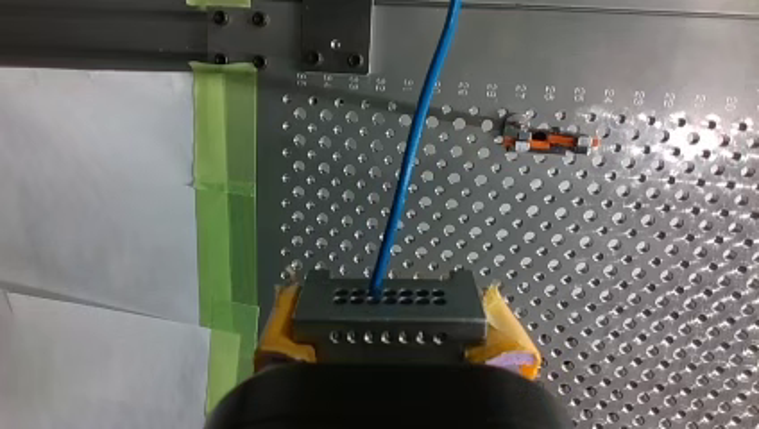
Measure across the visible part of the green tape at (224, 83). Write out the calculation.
True size ≈ 4.8 cm
Edge pixels: (198, 237), (255, 236)
Apparent size = √((255 - 198)² + (237 - 236)²) = 57 px
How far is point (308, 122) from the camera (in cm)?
40.9
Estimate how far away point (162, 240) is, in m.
0.449
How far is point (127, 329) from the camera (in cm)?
47.5
